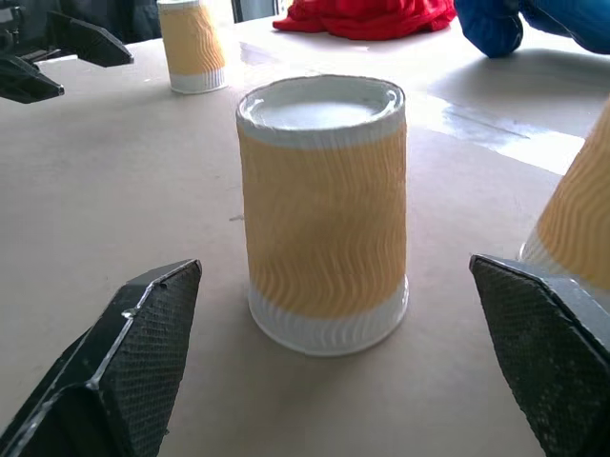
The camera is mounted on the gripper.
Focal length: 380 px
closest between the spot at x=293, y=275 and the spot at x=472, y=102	the spot at x=293, y=275
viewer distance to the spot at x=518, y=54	15.9 inches
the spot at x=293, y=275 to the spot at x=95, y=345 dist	2.9 inches
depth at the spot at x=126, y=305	2.7 inches
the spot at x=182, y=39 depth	14.0 inches
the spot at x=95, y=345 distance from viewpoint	2.4 inches
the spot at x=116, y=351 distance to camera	2.4 inches
